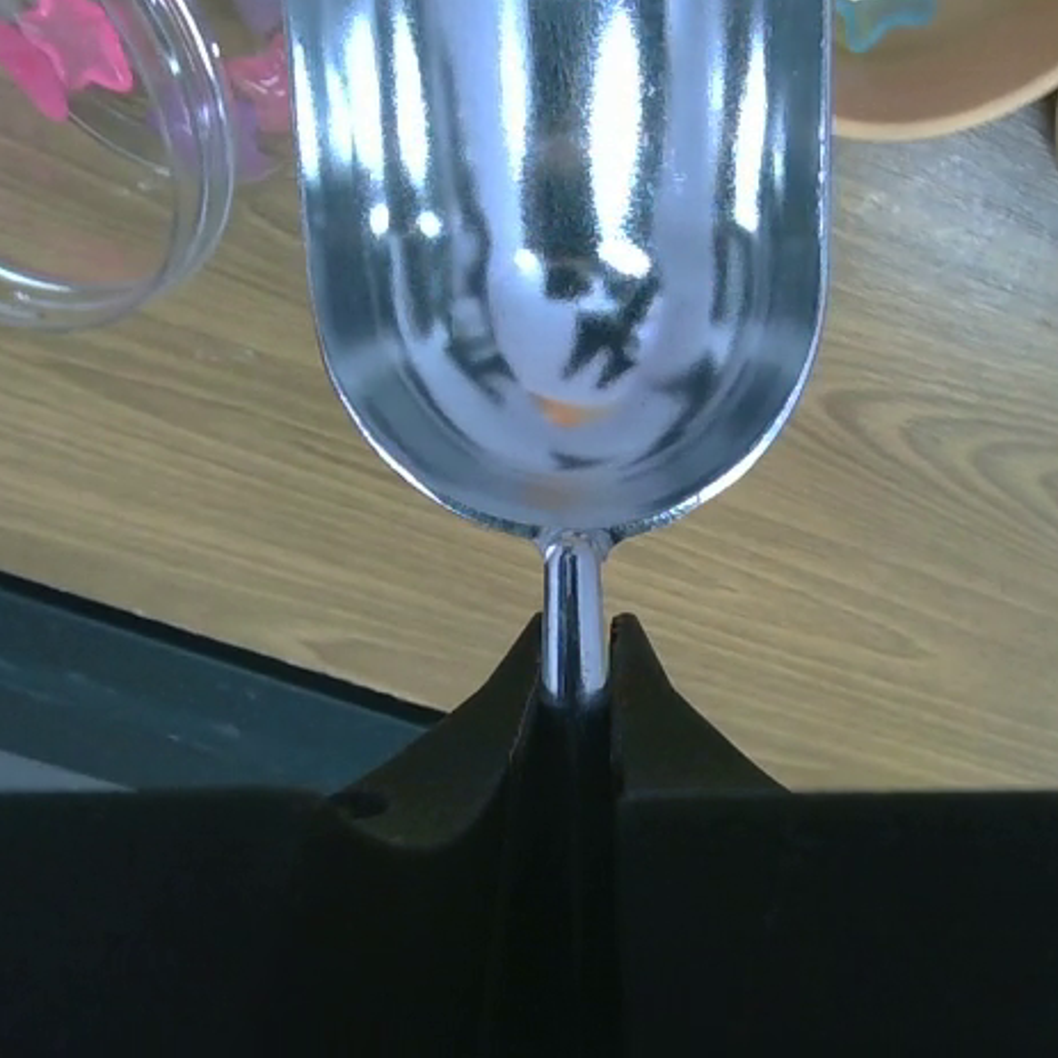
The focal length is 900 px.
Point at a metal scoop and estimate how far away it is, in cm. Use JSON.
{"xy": [563, 161], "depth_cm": 9.6}
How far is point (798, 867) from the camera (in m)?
0.032
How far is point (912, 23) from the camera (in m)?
0.159
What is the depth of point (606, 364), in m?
0.105
